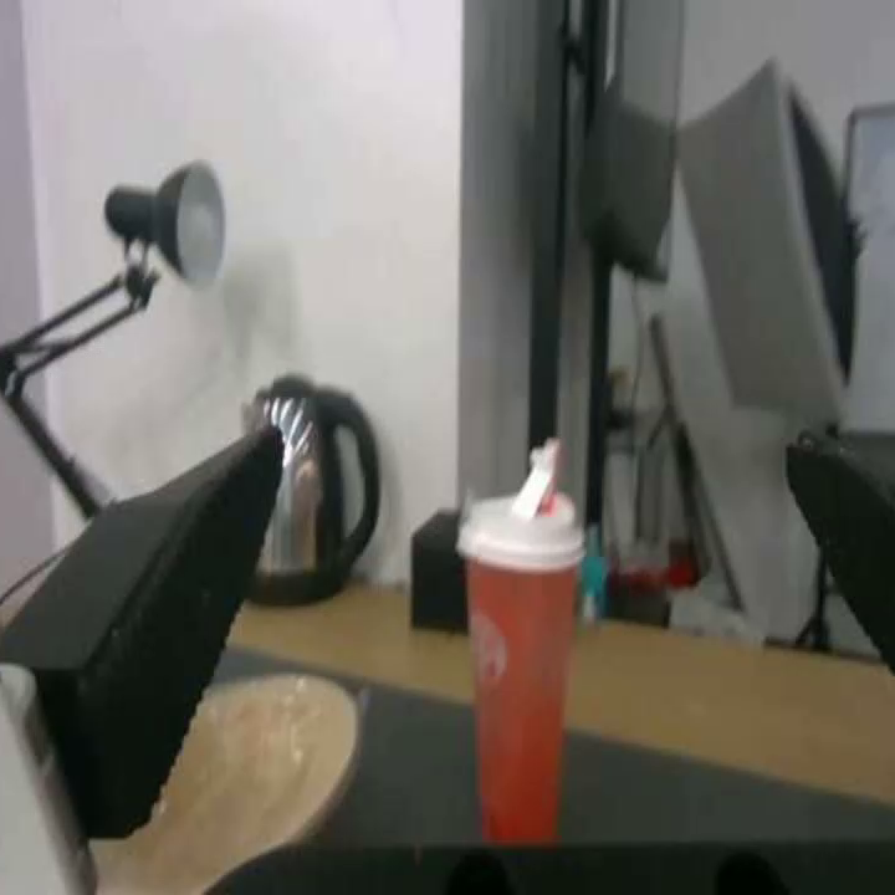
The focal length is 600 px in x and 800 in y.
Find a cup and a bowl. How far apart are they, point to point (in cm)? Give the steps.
Cup: pixel (522, 670), depth: about 40.3 cm
Bowl: pixel (259, 771), depth: about 45.9 cm
Difference in the image plane: about 21.1 cm
Depth difference = 45.9 - 40.3 = 5.6 cm
Distance = sqrt(difference in the image plane^2 + depth difference^2) = sqrt(21.1^2 + 5.6^2) = 21.8 cm
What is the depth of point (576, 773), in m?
0.53
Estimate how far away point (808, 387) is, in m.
1.62
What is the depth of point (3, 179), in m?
1.05
